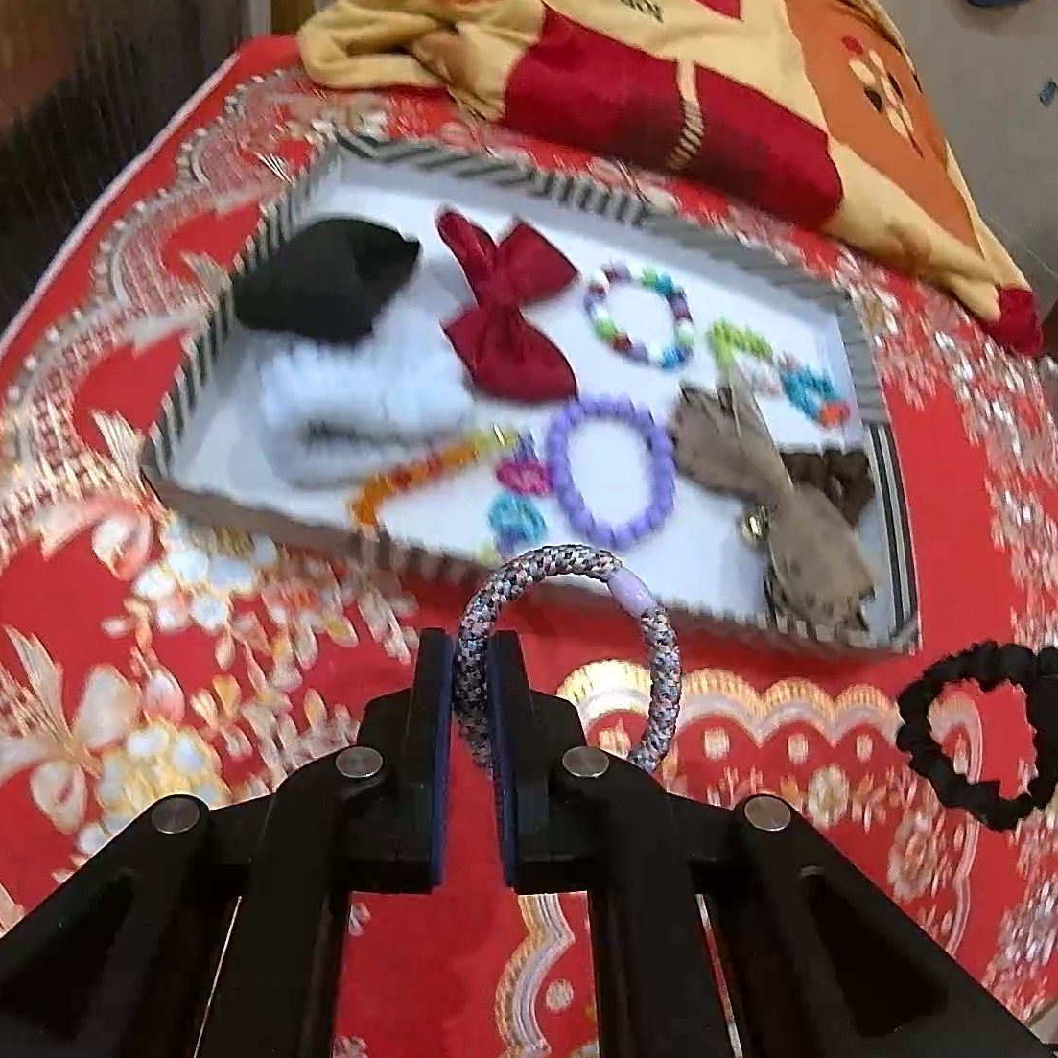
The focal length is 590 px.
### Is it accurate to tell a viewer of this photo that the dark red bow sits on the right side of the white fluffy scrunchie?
yes

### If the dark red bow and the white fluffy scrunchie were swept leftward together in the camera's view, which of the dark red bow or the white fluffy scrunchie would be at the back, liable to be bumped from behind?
the dark red bow

